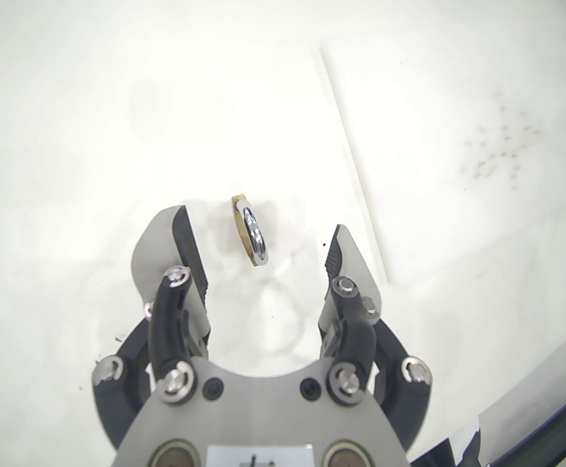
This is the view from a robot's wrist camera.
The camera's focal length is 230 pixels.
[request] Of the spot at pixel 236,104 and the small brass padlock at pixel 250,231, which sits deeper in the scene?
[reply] Of the spot at pixel 236,104 and the small brass padlock at pixel 250,231, the more remote from the camera is the spot at pixel 236,104.
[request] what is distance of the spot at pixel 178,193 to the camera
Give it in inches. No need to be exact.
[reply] From the viewpoint of this photo, the spot at pixel 178,193 is 6 in away.
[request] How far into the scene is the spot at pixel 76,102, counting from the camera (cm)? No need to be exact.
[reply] From the lens, the spot at pixel 76,102 is about 14 cm away.
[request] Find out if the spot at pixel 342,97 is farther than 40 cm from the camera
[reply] Nope
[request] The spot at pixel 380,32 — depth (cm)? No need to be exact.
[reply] Seen from the camera, the spot at pixel 380,32 lies at a depth of 18 cm.
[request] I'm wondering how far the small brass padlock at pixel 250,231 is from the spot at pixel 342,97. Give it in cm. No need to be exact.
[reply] Going straight from the spot at pixel 342,97 to the small brass padlock at pixel 250,231 covers 13 cm.
